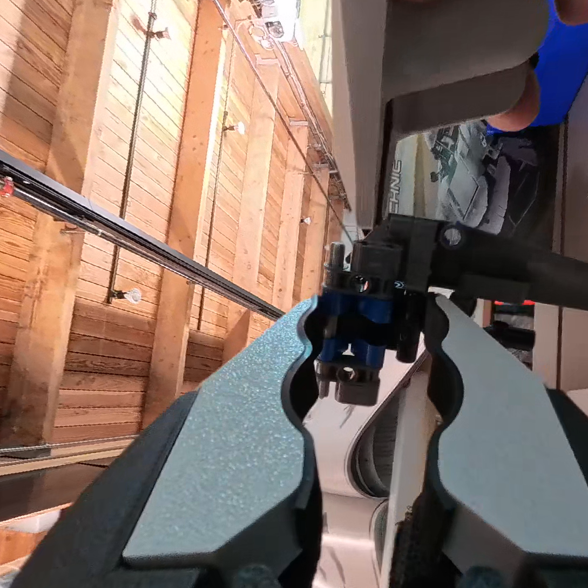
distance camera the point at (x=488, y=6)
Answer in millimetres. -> It's about 121 mm away.
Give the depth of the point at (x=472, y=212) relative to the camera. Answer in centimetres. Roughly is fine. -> It's 62 cm away.
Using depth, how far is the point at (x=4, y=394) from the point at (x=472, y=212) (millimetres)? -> About 3071 mm apart.
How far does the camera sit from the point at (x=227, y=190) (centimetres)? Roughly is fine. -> Somewhere near 536 cm.
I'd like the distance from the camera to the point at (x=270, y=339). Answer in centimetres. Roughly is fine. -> 11 cm or so.
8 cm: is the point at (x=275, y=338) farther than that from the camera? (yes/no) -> yes
